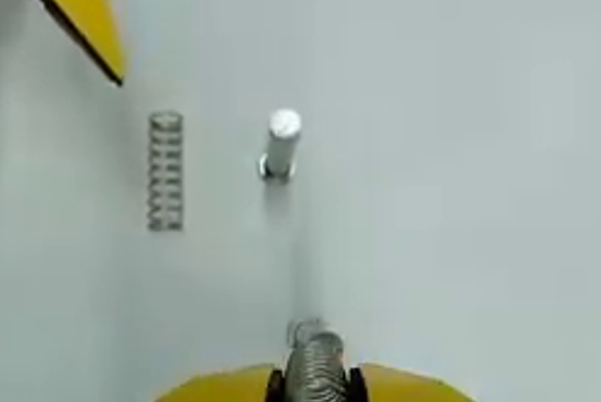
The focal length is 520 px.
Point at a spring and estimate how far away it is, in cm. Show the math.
Pixel: (166, 127)
Endpoints: (165, 113), (165, 230)
Size in pixels = 230 - 113 = 117 px
Real size ≈ 5.4 cm
Distance = focal length * real size / size in pixels = 520 * 5.4 / 117 = 24.0 cm
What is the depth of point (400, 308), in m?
0.216
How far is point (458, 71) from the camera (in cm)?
25.7
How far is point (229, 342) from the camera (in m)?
0.206
